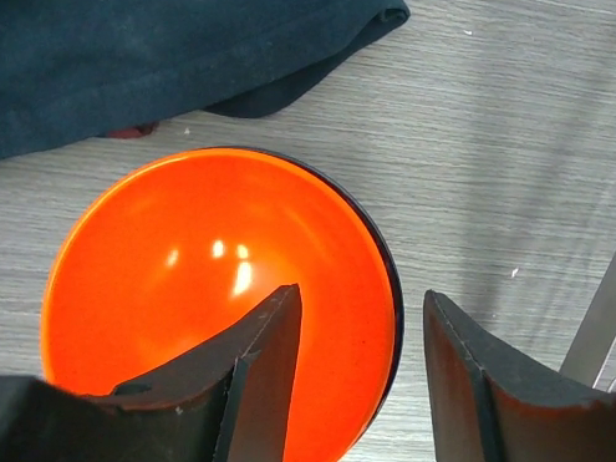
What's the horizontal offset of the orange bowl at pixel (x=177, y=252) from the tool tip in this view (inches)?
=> Looks like 2.5 inches to the left.
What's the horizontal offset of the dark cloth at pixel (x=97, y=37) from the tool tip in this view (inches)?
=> Looks like 5.0 inches to the left.
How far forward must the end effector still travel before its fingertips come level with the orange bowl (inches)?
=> Approximately 0.9 inches.
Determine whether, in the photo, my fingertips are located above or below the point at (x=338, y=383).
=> The fingertips appear above the point at (x=338, y=383) in the photo.
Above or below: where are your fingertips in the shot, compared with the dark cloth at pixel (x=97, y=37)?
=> In the shot, the fingertips are below the dark cloth at pixel (x=97, y=37).
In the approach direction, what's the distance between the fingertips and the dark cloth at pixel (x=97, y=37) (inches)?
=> Still 5.4 inches.
